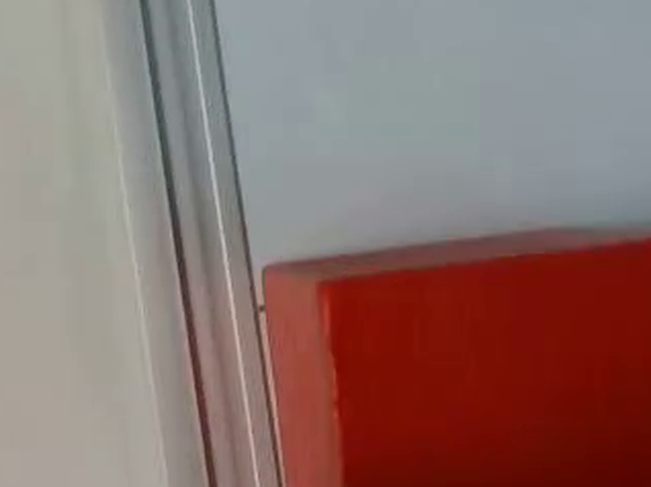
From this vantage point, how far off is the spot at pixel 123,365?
Approx. 19.6 cm.

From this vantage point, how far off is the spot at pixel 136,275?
Approx. 19.6 cm.

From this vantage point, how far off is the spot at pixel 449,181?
Approx. 20.5 cm.

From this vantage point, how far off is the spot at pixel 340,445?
Approx. 14.6 cm.

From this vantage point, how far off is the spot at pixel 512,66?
Approx. 20.8 cm.

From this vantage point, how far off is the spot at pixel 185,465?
Approx. 19.6 cm.

